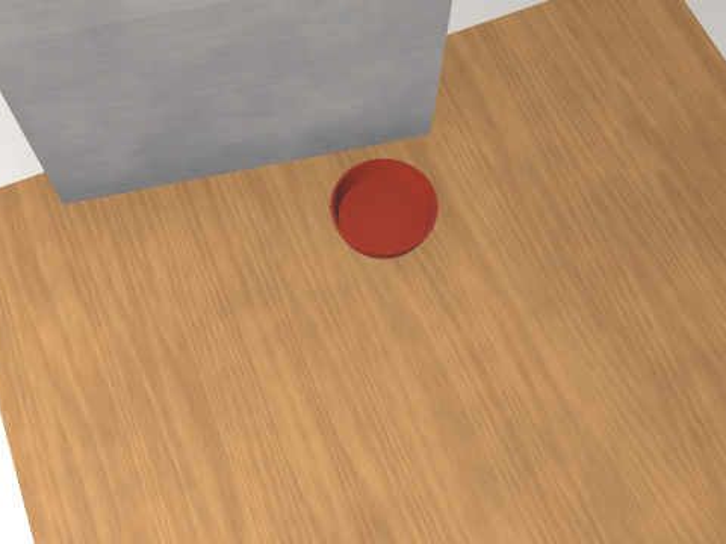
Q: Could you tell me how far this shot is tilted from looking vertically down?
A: 24°
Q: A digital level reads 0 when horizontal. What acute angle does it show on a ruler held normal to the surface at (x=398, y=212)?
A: 90°
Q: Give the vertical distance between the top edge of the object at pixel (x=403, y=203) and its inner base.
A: 1.2 cm
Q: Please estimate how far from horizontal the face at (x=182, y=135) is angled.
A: 90°
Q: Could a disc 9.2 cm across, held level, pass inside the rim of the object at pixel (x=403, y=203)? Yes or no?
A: No
